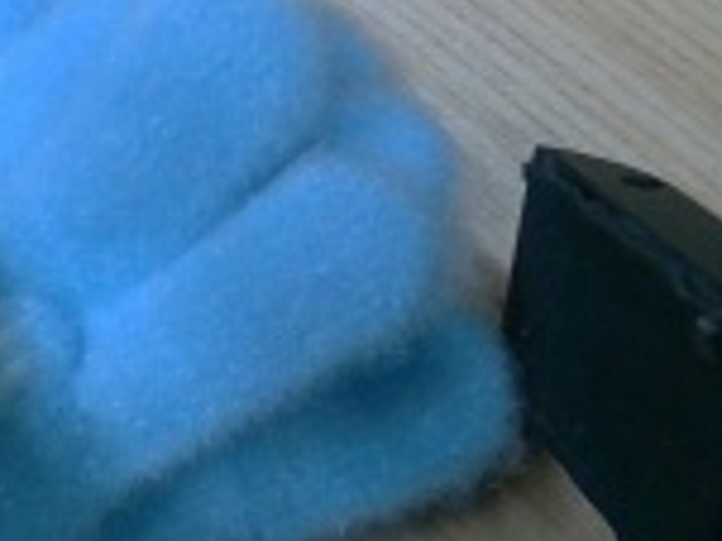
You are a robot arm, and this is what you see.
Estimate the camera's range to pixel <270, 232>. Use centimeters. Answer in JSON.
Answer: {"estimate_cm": 8}
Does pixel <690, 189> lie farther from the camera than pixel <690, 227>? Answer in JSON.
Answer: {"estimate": true}
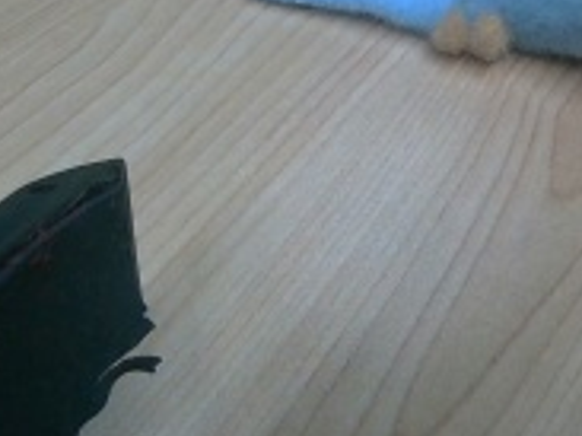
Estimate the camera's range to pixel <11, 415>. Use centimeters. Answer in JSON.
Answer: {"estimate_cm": 7}
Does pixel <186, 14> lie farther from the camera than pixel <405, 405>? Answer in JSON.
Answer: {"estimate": true}
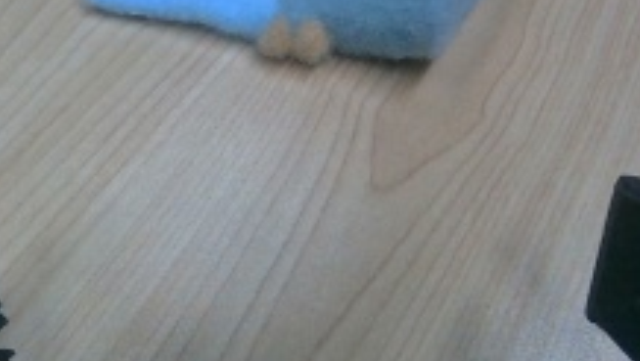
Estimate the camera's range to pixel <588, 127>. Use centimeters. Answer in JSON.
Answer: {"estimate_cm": 16}
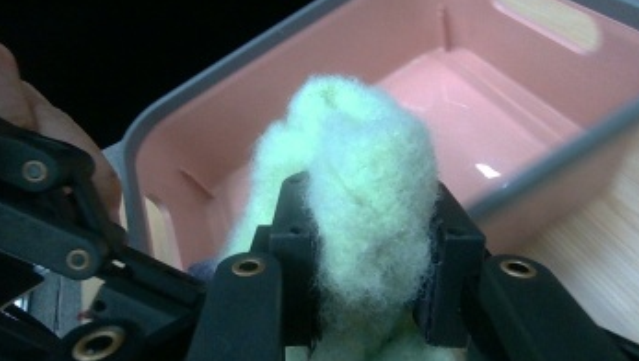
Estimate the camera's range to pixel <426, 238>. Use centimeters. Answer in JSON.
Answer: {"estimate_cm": 8}
